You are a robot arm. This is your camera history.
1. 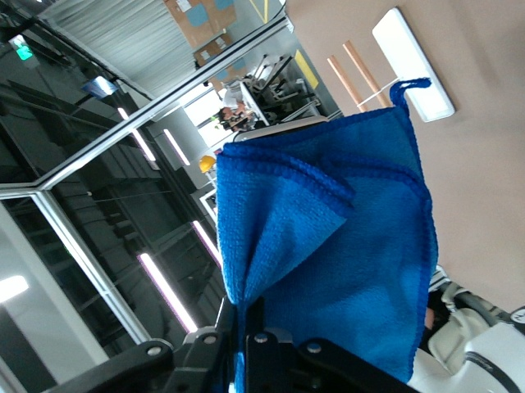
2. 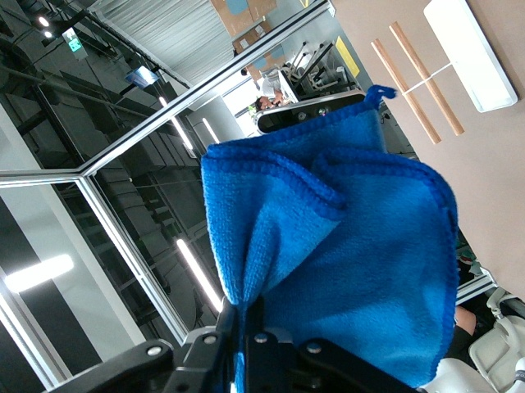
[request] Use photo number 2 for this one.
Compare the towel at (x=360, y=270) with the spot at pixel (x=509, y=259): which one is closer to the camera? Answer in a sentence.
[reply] That would be the towel at (x=360, y=270).
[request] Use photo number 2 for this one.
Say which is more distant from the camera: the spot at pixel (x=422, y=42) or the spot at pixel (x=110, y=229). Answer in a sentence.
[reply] The spot at pixel (x=110, y=229) is deeper.
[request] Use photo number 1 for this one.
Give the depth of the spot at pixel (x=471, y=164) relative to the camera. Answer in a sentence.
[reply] It's roughly 67.5 cm from the lens.
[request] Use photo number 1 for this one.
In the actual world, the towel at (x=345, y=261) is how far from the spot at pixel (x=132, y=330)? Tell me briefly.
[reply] About 135.9 cm, straight-line.
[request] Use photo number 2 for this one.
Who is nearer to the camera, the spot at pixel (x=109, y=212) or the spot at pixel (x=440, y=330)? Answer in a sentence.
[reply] The closer one is the spot at pixel (x=440, y=330).
